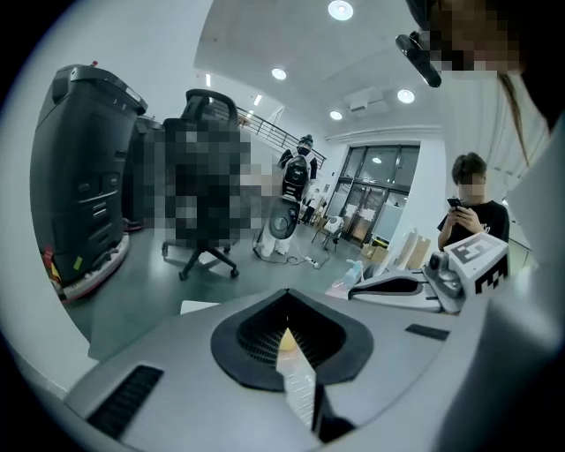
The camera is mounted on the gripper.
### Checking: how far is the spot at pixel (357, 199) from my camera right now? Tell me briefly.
Looks like 504 centimeters.

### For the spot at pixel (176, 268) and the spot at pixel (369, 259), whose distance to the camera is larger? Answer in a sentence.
It would be the spot at pixel (369, 259).

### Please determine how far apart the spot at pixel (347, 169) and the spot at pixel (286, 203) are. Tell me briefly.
569 centimeters or so.

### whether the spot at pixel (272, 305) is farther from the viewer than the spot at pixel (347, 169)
no

